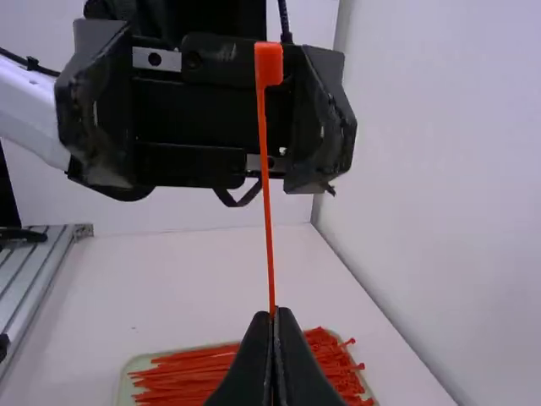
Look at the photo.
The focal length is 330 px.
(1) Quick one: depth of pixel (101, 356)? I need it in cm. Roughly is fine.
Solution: About 53 centimeters from the camera.
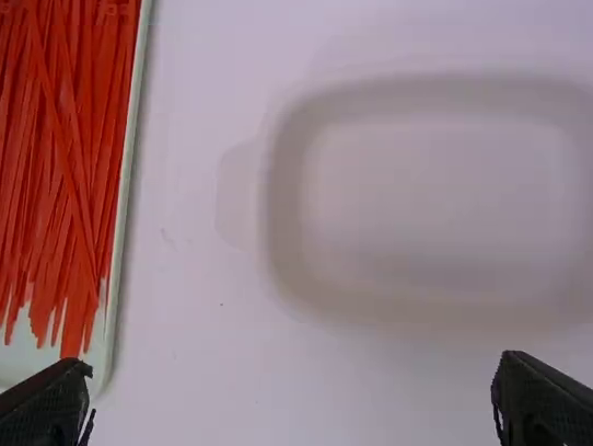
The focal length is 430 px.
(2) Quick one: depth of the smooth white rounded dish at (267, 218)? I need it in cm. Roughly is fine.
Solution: About 25 centimeters from the camera.
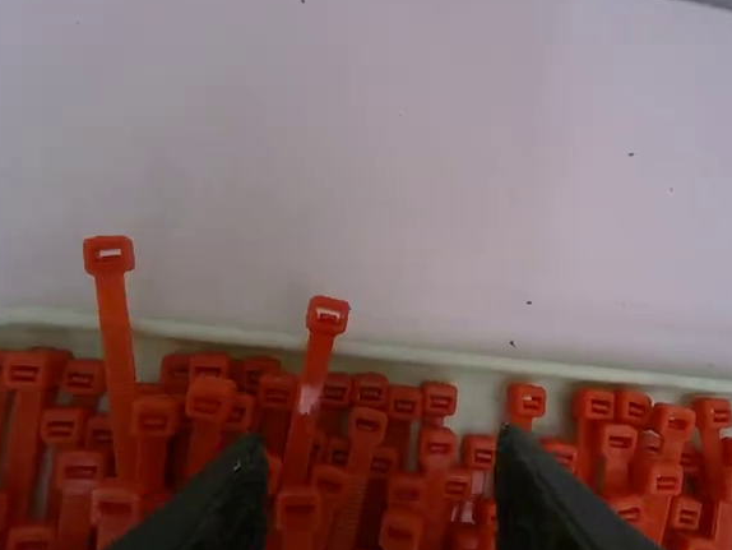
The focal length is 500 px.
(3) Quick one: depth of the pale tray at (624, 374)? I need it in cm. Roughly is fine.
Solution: About 14 centimeters from the camera.
